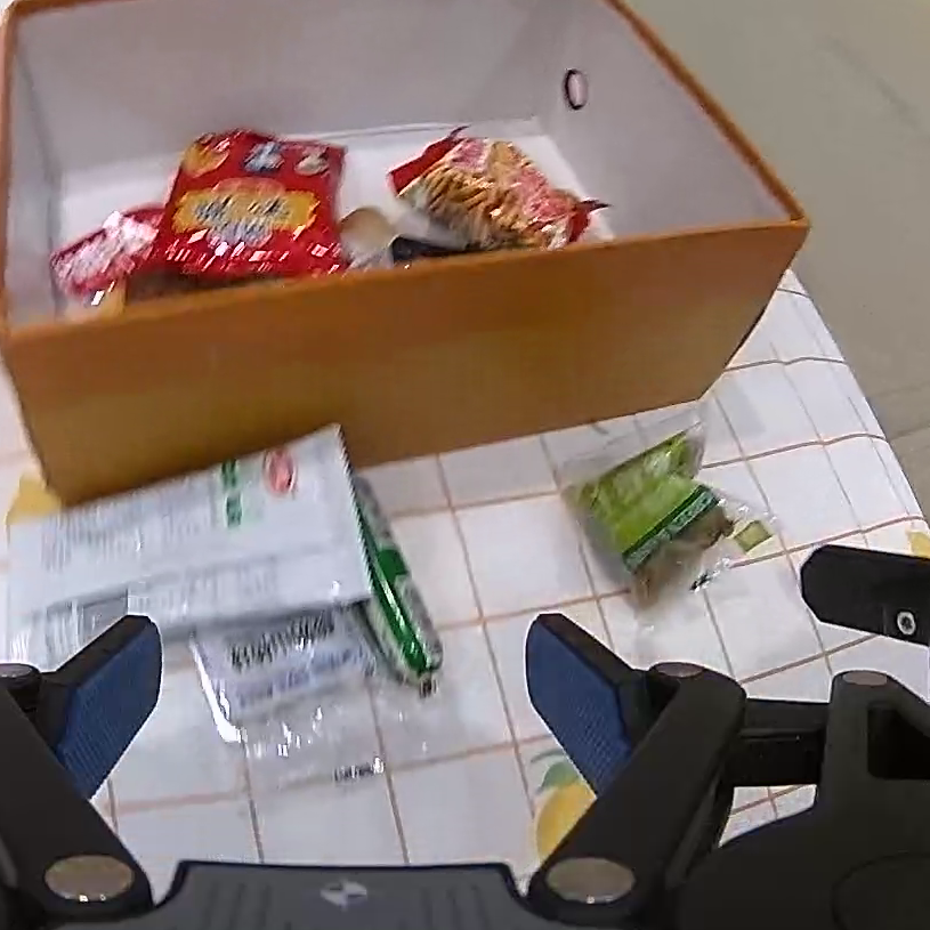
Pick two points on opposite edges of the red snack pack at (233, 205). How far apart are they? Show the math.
Physical span ~ 8.0 cm
Endpoints: (166, 207), (336, 202)
Span in pixels = sqrt((336 - 166)**2 + (207 - 202)**2) = 170 px
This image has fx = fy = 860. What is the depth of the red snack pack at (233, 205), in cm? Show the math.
Depth = focal length * physical span / span in pixels = 860 * 8.0 / 170 = 40.5 cm
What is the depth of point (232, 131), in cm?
43.9
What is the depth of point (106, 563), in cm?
28.8
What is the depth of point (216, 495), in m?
0.301
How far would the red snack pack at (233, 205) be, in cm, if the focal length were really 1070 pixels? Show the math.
Depth = focal length * physical span / span in pixels = 1070 * 8.0 / 170 = 50.4 cm
